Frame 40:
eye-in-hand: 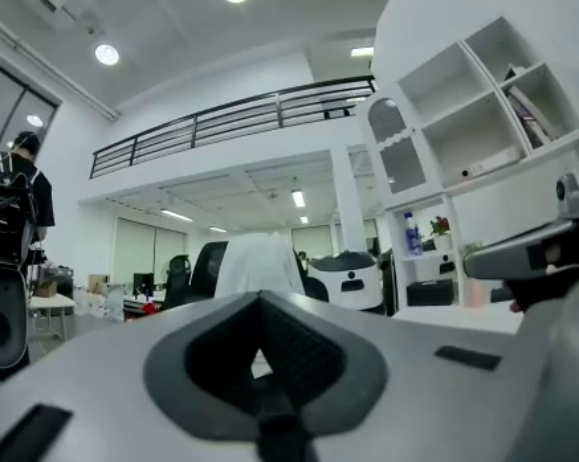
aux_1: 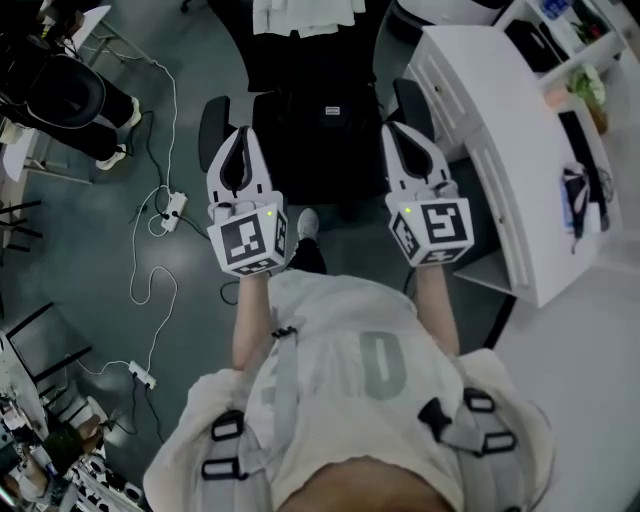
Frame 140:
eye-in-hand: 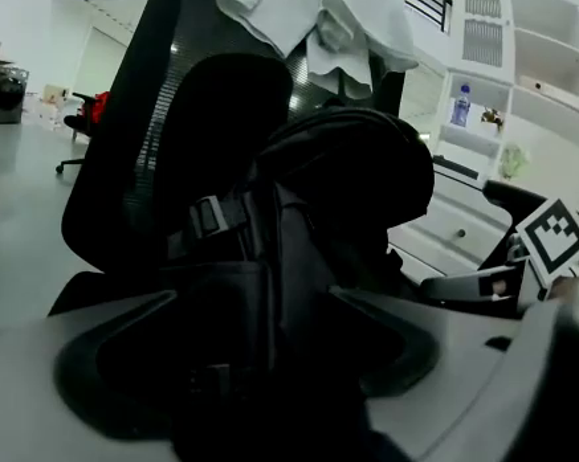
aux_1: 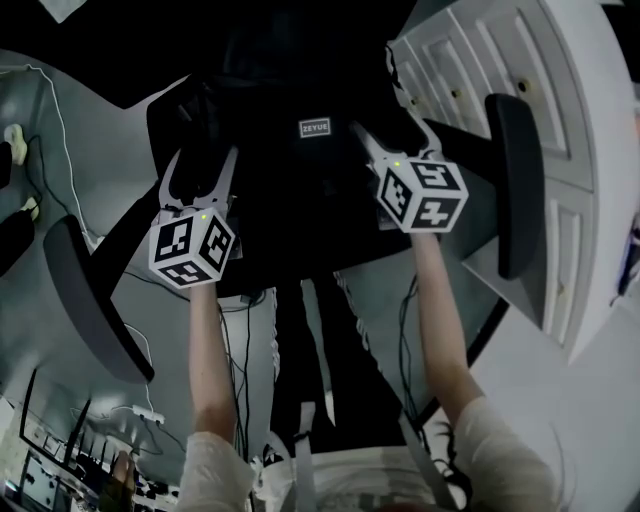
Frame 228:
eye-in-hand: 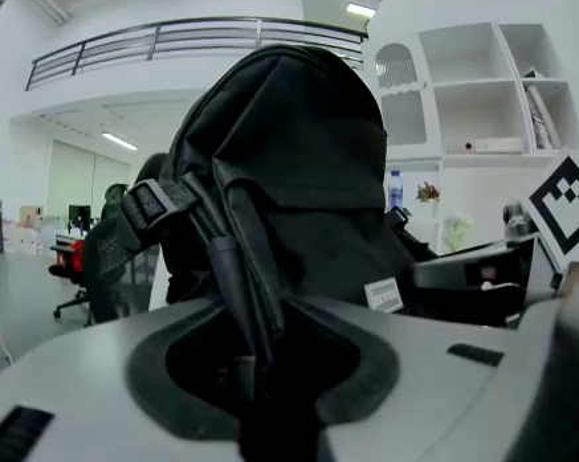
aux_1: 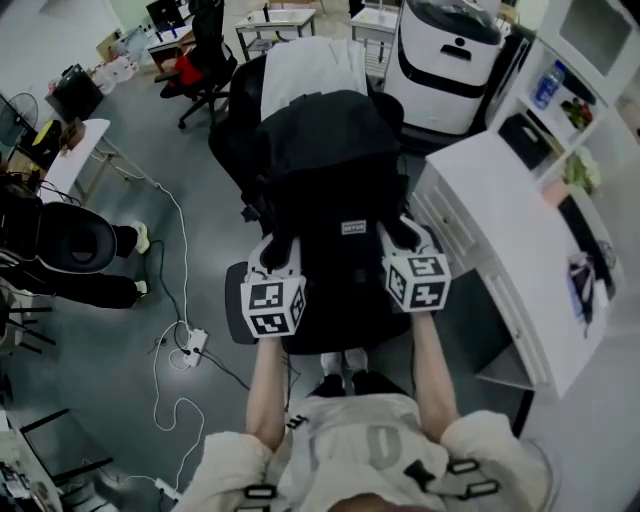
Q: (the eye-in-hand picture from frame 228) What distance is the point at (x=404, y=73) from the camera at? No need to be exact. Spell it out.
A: seventy-two centimetres
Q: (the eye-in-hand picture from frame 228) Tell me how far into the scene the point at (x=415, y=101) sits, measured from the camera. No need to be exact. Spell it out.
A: seventy-two centimetres
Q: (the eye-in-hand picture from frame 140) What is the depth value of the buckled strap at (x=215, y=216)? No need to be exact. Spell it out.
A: thirteen centimetres
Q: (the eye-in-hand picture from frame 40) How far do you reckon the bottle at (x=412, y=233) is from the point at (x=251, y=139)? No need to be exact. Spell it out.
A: two hundred forty-seven centimetres
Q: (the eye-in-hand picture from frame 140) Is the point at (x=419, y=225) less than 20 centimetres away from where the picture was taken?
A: no
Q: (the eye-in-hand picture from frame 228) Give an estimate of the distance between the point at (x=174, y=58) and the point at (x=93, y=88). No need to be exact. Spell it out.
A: one hundred twenty-six centimetres
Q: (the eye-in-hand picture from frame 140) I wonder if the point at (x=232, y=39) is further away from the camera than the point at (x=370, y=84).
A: no
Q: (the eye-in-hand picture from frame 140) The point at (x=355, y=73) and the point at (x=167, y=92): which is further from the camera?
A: the point at (x=355, y=73)
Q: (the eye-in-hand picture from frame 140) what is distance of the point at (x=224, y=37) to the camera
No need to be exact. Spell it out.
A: fifteen centimetres
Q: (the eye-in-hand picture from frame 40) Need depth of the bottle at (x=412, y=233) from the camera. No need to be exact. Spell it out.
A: ninety-three centimetres
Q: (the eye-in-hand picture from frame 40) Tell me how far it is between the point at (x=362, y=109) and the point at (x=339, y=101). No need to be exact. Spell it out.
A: two hundred thirty-three centimetres
